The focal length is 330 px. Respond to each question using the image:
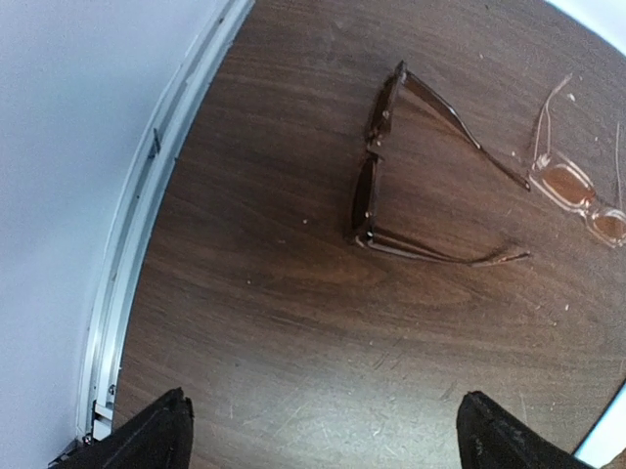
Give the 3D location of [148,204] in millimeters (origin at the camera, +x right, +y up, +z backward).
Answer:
(-138, 32, -237)

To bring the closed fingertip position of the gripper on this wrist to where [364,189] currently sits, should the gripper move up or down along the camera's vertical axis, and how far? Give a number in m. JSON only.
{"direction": "up", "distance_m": 0.091}

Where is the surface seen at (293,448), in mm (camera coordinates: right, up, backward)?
(-21, -156, -218)

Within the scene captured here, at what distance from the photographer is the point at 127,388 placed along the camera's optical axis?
21.5 cm

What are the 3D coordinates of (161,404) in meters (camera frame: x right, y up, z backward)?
(-0.046, -0.046, -0.079)

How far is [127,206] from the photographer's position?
24.8 centimetres

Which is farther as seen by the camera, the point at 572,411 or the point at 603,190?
the point at 603,190

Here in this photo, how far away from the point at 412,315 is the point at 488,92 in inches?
8.73

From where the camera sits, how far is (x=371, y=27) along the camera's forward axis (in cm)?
26.6

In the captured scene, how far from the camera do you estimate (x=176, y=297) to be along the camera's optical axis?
0.744 ft

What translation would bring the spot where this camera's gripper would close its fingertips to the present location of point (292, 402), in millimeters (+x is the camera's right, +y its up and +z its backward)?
(-22, -63, -130)

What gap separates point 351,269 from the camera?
0.238 meters

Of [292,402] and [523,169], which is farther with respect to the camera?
[523,169]

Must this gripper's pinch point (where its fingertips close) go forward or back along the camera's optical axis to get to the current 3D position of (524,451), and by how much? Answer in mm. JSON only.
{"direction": "back", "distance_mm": 37}

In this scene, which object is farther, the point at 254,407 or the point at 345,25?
the point at 345,25

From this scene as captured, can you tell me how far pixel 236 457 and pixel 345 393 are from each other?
102 mm

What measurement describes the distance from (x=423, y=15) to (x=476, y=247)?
0.243 metres

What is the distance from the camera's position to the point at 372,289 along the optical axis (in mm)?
237

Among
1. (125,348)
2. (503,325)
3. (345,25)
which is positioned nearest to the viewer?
(125,348)

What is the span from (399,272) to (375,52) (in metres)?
0.197

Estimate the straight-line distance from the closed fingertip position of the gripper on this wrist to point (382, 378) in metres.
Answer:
0.151

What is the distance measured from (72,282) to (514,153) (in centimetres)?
39.7

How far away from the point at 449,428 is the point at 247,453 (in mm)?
162

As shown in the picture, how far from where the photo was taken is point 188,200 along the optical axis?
0.774ft

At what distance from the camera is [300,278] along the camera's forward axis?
0.770 feet

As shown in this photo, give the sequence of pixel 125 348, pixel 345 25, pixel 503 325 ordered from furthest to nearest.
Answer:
pixel 345 25, pixel 503 325, pixel 125 348

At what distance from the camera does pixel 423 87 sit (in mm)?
260
